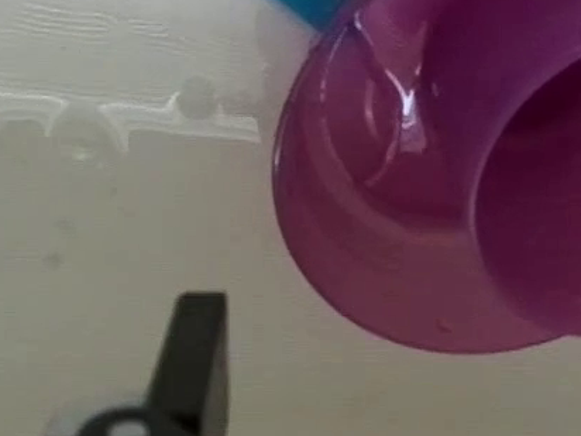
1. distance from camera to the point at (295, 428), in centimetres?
Depth: 36.5 centimetres.
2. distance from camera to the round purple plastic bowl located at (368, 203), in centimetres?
Depth: 31.4 centimetres.
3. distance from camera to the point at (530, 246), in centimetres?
Depth: 28.8 centimetres.
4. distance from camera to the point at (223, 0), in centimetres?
Depth: 28.7 centimetres.
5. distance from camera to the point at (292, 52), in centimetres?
Depth: 29.5 centimetres.
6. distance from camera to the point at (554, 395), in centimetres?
Depth: 36.4 centimetres.
